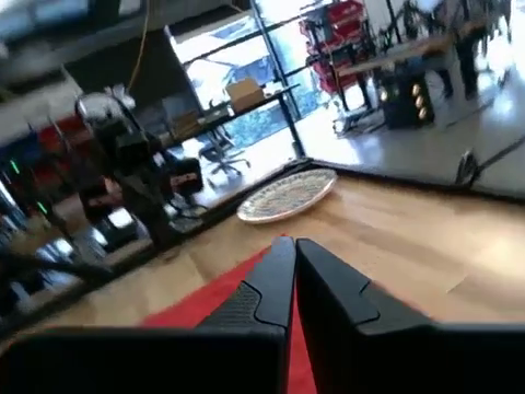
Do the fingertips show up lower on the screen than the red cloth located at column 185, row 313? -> no
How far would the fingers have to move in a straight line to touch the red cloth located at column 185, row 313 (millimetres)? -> roughly 401 mm
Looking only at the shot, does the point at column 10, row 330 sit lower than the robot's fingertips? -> yes
